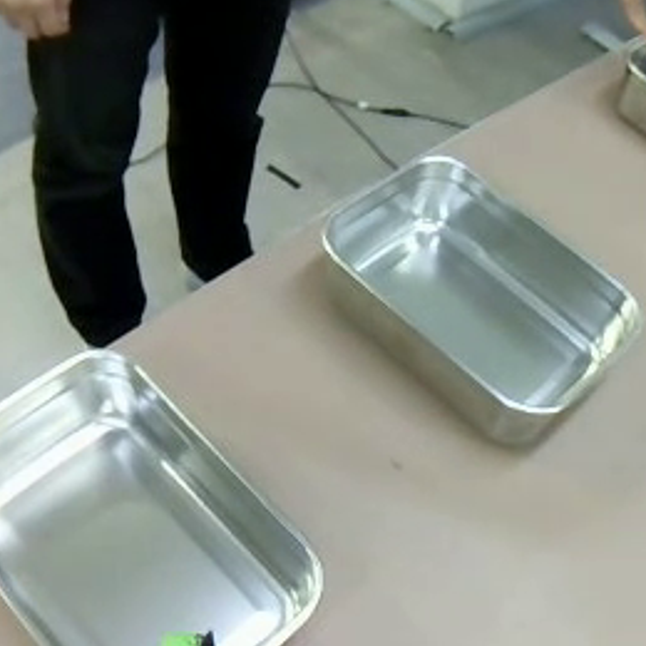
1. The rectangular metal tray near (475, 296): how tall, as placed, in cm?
It stands 5.3 centimeters high.
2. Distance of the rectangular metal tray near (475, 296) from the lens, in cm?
I'd estimate 59.3 centimeters.
